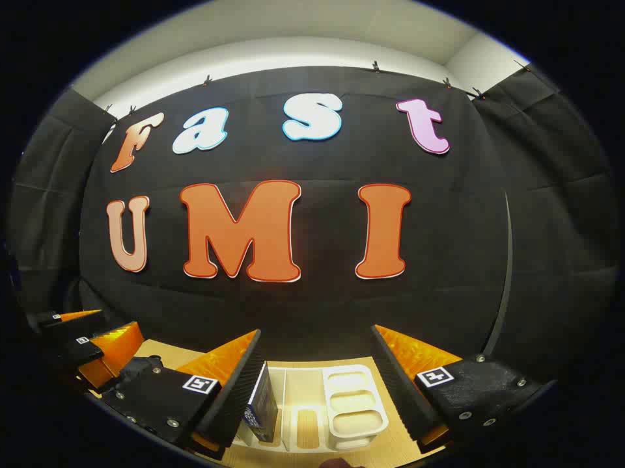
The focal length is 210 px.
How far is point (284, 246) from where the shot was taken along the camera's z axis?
0.544 m

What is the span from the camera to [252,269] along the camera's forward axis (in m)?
0.547

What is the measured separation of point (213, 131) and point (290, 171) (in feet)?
1.069

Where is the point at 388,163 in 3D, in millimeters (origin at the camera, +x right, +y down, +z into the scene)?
(225, -237, 554)

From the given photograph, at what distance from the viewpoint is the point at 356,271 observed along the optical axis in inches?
22.21

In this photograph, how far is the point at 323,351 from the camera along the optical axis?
1.992ft

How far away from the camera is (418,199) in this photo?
22.11 inches

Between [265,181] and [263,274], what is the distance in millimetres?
289

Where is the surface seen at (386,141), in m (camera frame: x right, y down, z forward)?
(0.227, -0.324, 0.555)

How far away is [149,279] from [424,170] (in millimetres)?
1002

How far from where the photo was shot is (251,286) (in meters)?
0.558

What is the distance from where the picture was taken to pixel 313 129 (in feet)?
1.806

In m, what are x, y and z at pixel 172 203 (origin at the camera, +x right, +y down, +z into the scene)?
(-0.419, -0.107, 0.521)

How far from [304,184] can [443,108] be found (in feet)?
2.325

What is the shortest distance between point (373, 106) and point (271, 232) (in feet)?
1.899

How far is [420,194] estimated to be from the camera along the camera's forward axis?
0.562 meters

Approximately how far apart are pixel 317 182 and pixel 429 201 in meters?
0.350

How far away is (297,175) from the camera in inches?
21.33
